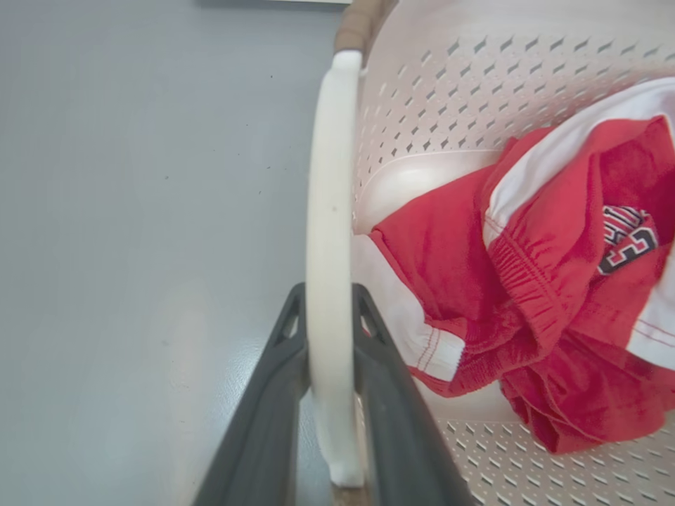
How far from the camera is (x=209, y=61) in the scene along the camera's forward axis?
26.3cm

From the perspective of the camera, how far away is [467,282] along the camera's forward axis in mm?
195

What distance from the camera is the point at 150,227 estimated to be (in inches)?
9.92

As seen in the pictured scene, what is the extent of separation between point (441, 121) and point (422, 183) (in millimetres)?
47

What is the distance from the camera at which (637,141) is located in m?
0.180

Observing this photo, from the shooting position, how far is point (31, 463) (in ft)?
0.762

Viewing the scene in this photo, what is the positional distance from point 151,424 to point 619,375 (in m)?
0.292

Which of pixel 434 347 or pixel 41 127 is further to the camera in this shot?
pixel 41 127

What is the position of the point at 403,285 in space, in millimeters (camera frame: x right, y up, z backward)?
(33, -16, -173)

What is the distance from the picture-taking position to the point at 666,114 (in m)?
0.170

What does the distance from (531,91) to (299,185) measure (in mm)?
156

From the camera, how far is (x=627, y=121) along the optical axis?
6.16 inches

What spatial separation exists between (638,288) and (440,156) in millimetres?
132

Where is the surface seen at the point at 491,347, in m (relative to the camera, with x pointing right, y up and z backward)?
(0.085, -0.052, -0.192)

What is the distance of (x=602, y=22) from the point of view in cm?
13.6

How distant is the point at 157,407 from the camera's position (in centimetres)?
23.8

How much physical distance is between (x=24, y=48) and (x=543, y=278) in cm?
41.8

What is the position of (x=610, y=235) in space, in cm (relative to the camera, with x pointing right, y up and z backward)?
(15.0, 0.9, -18.5)

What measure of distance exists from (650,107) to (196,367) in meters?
0.306

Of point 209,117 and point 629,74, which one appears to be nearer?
point 629,74

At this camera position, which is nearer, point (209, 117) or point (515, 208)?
point (515, 208)
